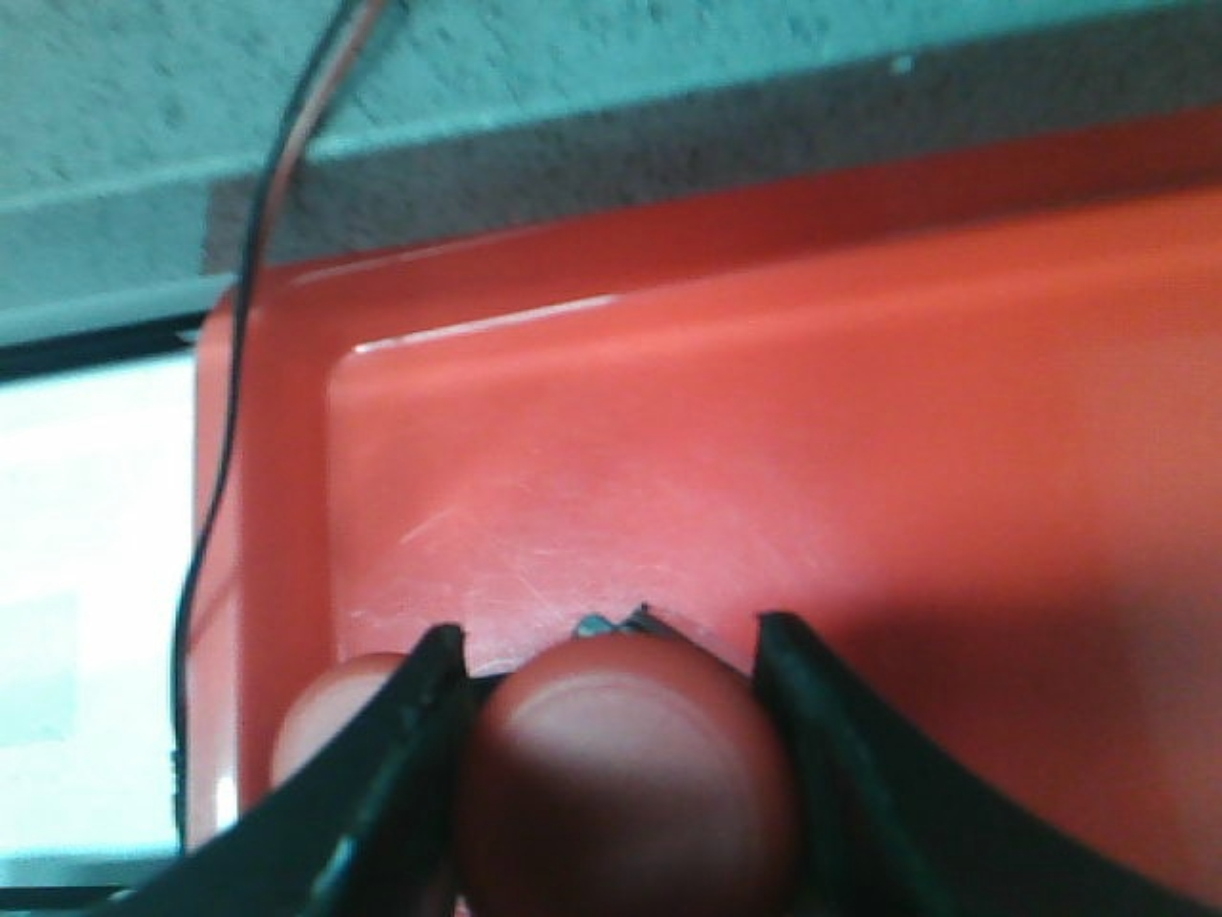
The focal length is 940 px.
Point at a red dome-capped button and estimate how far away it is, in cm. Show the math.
Pixel: (625, 776)
Opposite edges: (463, 774), (789, 774)
Size in pixels = 789 − 463 = 326 px
True size ≈ 3.1 cm
Distance = focal length × true size / size in pixels = 940 × 3.1 / 326 = 8.9 cm
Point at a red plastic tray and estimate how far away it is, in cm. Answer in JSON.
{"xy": [993, 440], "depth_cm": 23.8}
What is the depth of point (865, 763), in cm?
7.9
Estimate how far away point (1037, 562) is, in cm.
22.8
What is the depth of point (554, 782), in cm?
8.6
